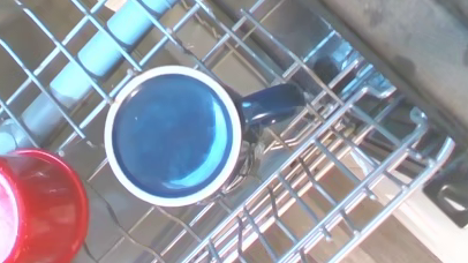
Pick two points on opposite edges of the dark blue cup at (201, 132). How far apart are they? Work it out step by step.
Actual size ≈ 7.6 cm
Opposite edges: (190, 203), (210, 76)
Apparent size = √((210 − 190)² + (203 − 76)²) = 129 px
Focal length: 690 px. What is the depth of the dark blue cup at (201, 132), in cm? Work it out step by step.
Depth = focal length × actual size / apparent size = 690 × 7.6 / 129 = 40.7 cm
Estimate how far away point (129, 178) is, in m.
0.417
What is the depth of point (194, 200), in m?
0.407
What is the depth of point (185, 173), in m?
0.413
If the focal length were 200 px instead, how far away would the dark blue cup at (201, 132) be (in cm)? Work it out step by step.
Depth = focal length × actual size / apparent size = 200 × 7.6 / 129 = 11.8 cm
